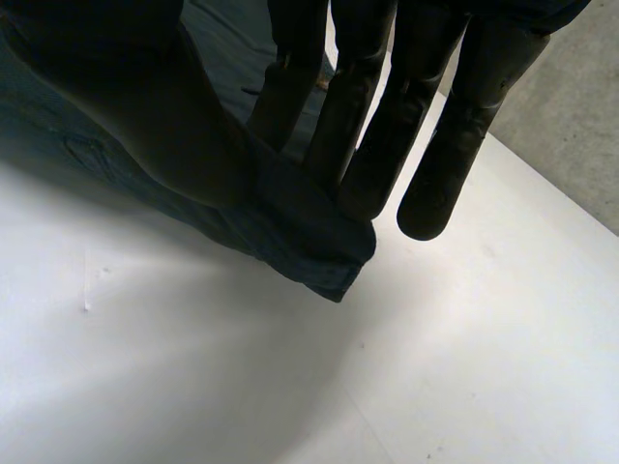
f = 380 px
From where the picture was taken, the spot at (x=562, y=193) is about 54.3 cm away.
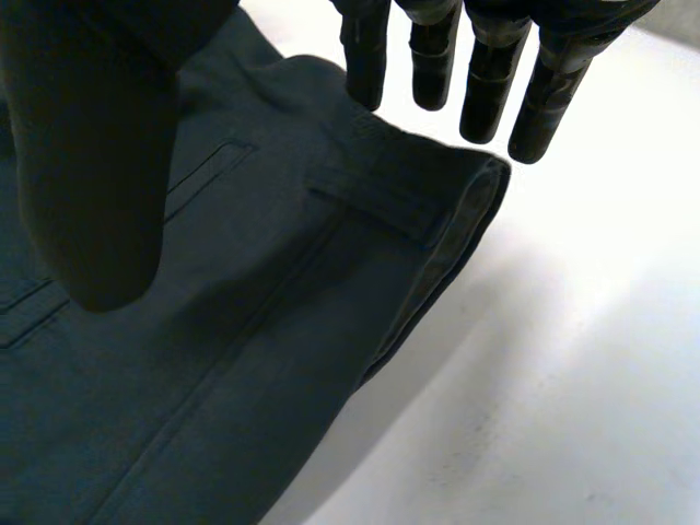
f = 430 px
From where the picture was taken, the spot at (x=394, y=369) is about 20.4 cm away.
